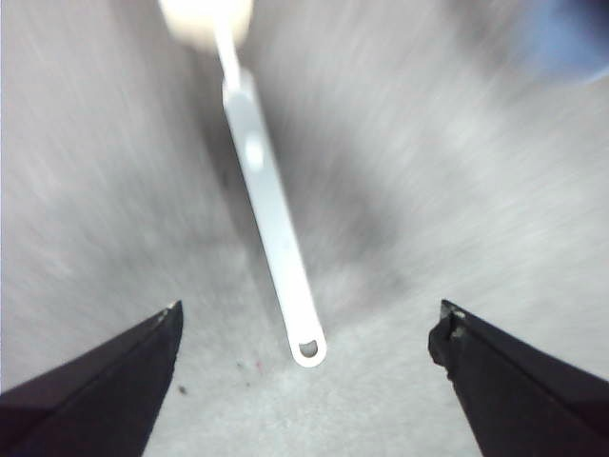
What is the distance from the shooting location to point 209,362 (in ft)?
0.792

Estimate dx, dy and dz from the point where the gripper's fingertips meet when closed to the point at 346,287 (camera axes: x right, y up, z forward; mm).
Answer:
(21, -7, 123)

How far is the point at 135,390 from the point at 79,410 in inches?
0.80

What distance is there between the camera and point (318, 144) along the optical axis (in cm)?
27.1

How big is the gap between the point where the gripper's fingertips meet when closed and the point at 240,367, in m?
0.127

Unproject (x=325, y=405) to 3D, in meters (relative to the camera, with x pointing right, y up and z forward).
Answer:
(0.008, -0.098, 0.242)

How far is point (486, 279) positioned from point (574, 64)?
0.422 feet

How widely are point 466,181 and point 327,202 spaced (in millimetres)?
90

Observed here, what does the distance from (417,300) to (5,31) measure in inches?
11.99

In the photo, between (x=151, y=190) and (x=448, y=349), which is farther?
(x=151, y=190)

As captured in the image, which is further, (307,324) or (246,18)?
(246,18)

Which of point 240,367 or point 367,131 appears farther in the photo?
point 367,131

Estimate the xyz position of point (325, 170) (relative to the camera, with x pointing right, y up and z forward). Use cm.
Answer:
(0.9, 3.6, 26.8)

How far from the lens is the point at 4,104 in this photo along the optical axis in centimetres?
26.1

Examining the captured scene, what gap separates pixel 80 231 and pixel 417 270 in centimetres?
19.9

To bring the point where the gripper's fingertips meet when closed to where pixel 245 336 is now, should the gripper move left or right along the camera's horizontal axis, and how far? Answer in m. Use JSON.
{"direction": "left", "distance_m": 0.037}

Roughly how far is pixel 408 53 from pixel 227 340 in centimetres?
21.5

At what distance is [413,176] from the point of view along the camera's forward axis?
27.3 cm

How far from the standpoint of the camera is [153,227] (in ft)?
0.833

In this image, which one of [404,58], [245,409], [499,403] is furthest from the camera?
[404,58]

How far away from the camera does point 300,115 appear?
273 millimetres

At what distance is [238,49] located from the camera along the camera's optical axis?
279mm

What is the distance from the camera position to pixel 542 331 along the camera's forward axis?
263 millimetres

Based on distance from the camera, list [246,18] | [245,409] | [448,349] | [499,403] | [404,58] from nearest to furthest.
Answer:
[499,403] → [448,349] → [245,409] → [246,18] → [404,58]

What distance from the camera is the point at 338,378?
9.67 inches

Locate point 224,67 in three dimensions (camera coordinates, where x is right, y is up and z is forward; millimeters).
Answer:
(-56, 103, 276)

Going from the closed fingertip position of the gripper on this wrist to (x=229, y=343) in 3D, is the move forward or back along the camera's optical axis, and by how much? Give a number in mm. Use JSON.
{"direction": "forward", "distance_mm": 112}
